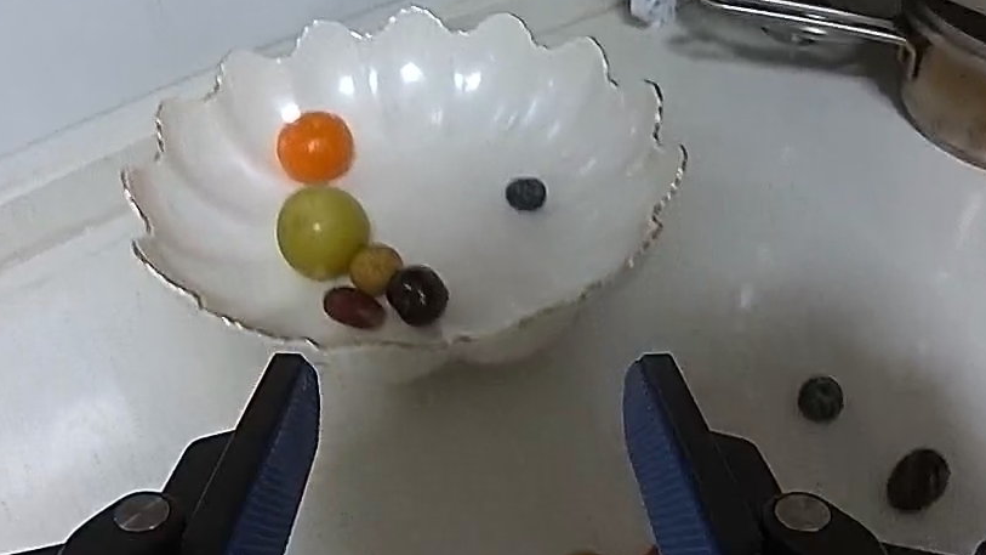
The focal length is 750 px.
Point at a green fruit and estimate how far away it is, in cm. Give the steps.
Position in the image: (320, 224)
Edges: (292, 267), (347, 192)
Size in the image = √((347 − 292)² + (267 − 192)²) = 93 px
Real size ≈ 4.7 cm
Distance = focal length × real size ÷ size in the image = 750 × 4.7 ÷ 93 = 37.9 cm
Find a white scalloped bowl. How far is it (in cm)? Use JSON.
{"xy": [455, 114], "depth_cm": 48.1}
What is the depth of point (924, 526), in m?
0.254
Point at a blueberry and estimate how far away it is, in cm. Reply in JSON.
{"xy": [819, 398], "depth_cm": 30.2}
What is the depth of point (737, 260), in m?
0.394
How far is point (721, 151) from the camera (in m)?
0.475
